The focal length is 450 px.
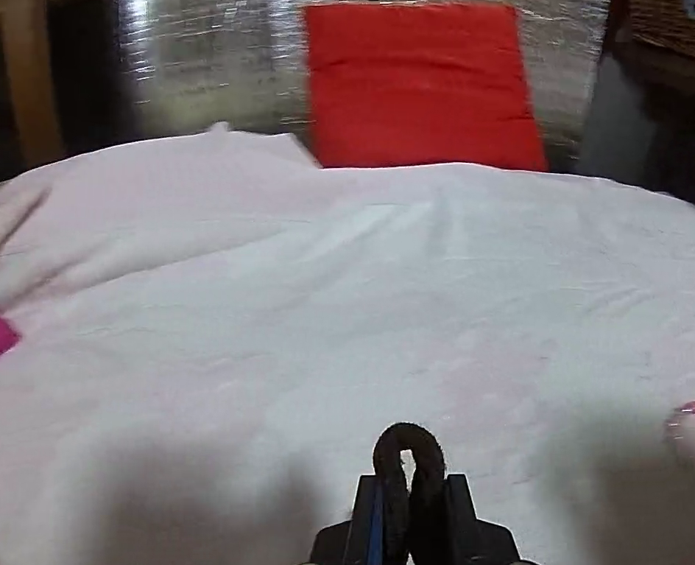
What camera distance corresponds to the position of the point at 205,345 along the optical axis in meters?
0.311

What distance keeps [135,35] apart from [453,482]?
3.215ft

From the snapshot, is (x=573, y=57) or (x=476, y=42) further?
(x=573, y=57)

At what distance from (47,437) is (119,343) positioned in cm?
9.9

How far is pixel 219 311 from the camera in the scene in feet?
1.141

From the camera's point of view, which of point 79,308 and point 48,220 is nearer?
point 79,308

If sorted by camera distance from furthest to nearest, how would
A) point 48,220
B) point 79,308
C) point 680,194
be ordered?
point 680,194
point 48,220
point 79,308

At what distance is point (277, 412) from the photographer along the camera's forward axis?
0.831ft

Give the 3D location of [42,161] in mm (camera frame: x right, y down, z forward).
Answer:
(-552, -246, 664)

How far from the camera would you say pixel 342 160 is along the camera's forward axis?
684 millimetres

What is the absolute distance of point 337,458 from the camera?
225 millimetres

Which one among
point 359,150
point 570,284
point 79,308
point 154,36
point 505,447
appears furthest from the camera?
point 154,36

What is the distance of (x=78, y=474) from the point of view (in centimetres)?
21.8

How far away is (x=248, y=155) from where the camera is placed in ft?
1.721

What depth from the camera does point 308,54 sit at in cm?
76.0

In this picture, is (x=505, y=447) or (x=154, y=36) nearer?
(x=505, y=447)

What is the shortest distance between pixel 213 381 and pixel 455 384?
0.503 feet

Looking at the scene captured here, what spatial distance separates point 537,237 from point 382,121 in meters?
0.364

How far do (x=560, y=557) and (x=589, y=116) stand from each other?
1.003m

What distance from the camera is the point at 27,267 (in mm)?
424

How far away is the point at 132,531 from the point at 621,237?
51.9 centimetres

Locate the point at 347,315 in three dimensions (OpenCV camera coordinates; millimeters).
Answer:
(0, 24, 325)

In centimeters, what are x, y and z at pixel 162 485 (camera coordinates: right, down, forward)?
(-10.4, 10.4, 21.3)
